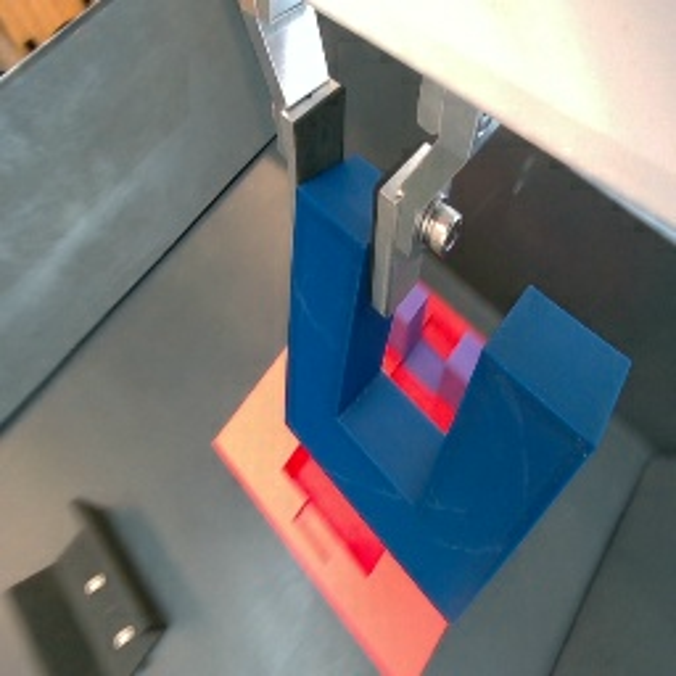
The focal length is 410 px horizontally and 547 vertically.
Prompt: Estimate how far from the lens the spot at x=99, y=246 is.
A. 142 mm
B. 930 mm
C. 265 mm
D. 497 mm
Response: D. 497 mm

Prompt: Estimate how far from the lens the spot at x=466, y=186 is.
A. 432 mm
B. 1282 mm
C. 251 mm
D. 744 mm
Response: A. 432 mm

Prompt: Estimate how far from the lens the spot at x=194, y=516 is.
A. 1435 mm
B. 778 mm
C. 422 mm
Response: C. 422 mm

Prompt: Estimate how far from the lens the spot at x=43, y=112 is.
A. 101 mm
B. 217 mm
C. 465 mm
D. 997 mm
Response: C. 465 mm

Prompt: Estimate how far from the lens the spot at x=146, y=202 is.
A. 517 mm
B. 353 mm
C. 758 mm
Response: A. 517 mm

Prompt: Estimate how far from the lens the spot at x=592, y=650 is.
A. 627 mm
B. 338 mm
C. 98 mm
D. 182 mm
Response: B. 338 mm

